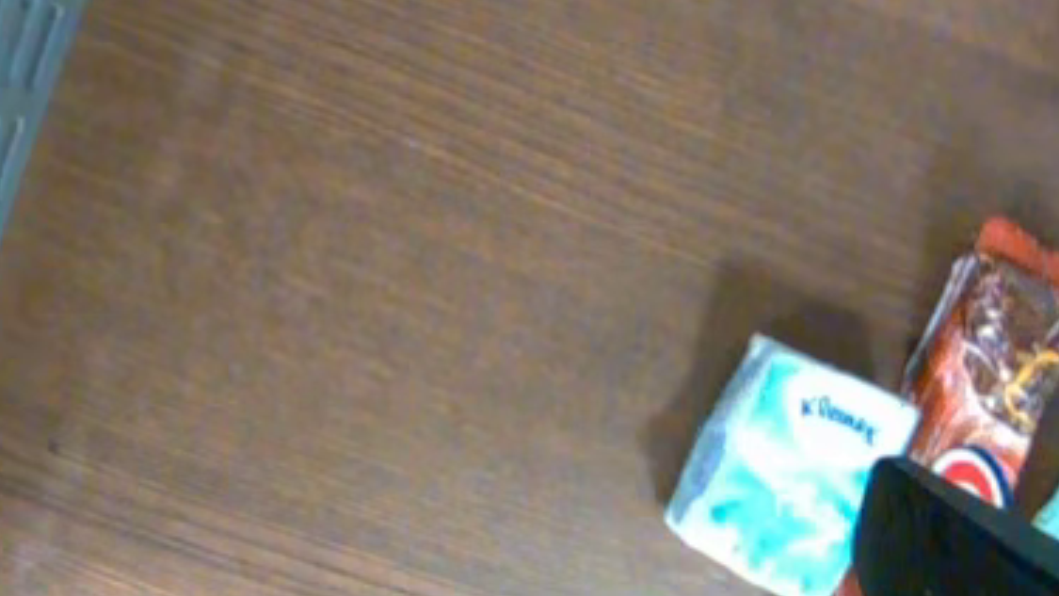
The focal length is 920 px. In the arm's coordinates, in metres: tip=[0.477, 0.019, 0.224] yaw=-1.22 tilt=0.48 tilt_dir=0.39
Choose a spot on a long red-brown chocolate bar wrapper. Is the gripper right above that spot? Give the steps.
Long red-brown chocolate bar wrapper: at (1026, 292)
Going straight down, the gripper lands at: (422, 303)
Gap right in the image ~ 0.198 m
Gap up in the image ~ 0.008 m
Image right, in the arm's axes = (cos(yaw), sin(yaw)) = (cos(-1.22), sin(-1.22)) = (0.344, -0.939)
Image up, in the arm's axes = (-sin(yaw), cos(yaw)) = (0.939, 0.344)
Move = gap right * image right + gap up * image up = 0.198 * (0.344, -0.939) + 0.008 * (0.939, 0.344) = (0.076, -0.183) m
Goal = tip + move = (0.477, 0.019) + (0.076, -0.183) = (0.553, -0.164) m
Length of the move = sqrt(0.076**2 + (-0.183)**2) = 0.198 m
Lined up (within 0.02 m)? 0.198 >= 0.02, so no
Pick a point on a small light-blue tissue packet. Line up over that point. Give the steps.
Small light-blue tissue packet: at (800, 427)
Going straight down, the gripper lands at: (422, 303)
Gap right in the image ~ 0.122 m
Gap up in the image ~ -0.036 m
Image right, in the arm's axes = (cos(yaw), sin(yaw)) = (cos(-1.22), sin(-1.22)) = (0.344, -0.939)
Image up, in the arm's axes = (-sin(yaw), cos(yaw)) = (0.939, 0.344)
Move = gap right * image right + gap up * image up = 0.122 * (0.344, -0.939) + (-0.036) * (0.939, 0.344) = (0.008, -0.127) m
Goal = tip + move = (0.477, 0.019) + (0.008, -0.127) = (0.485, -0.108) m
Length of the move = sqrt(0.008**2 + (-0.127)**2) = 0.127 m
Lined up before the move (within 0.02 m)? 0.127 >= 0.02, so no
